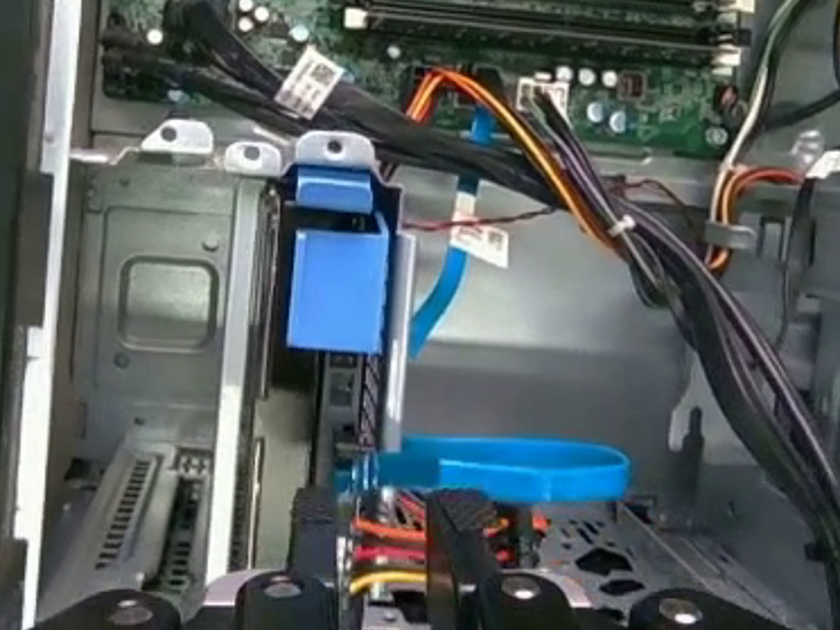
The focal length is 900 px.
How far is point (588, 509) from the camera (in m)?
0.368
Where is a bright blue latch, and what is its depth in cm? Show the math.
Location: (342, 267)
Edge pixels: (335, 352), (346, 169)
Span in pixels = sqrt((346 - 335)**2 + (352 - 169)**2) = 183 px
Physical span ~ 4.1 cm
Distance = focal length * physical span / span in pixels = 900 * 4.1 / 183 = 20.2 cm
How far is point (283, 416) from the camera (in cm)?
20.5
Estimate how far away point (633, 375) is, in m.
0.372
